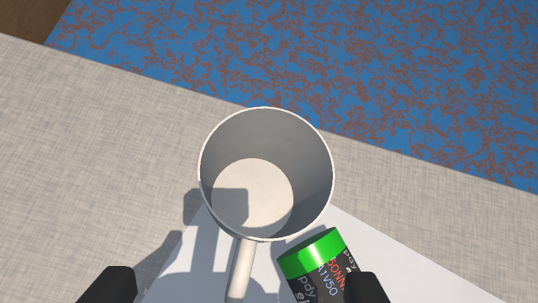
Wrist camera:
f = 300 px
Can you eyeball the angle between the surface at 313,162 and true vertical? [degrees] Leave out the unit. 1
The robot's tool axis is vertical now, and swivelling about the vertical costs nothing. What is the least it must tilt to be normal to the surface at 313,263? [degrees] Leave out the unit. 18
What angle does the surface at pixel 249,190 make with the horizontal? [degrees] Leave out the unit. 0
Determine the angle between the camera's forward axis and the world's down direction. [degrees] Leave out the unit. 20
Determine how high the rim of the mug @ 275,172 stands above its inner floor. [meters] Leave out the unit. 0.09
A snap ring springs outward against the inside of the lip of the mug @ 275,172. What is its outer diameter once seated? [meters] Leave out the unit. 0.08
